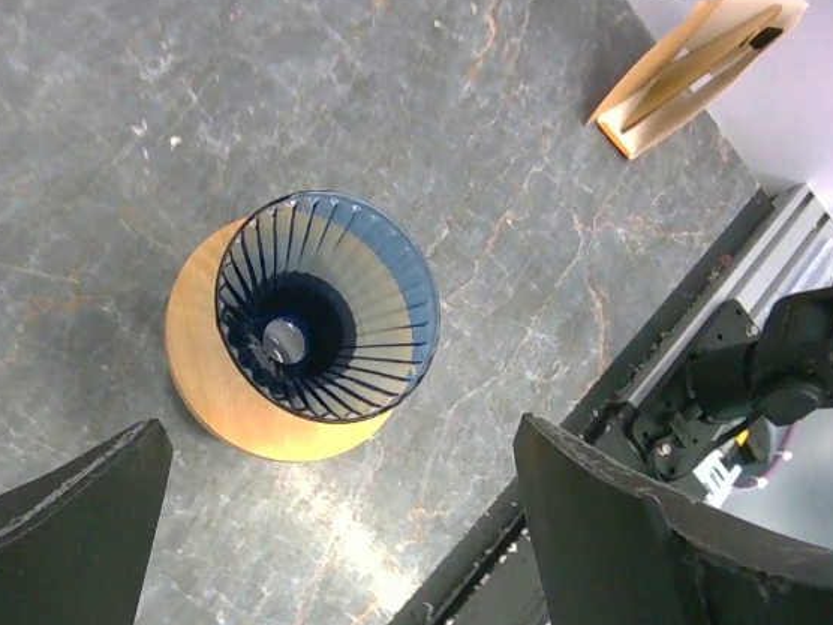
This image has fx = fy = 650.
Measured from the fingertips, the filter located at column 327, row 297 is 6.7 inches away.
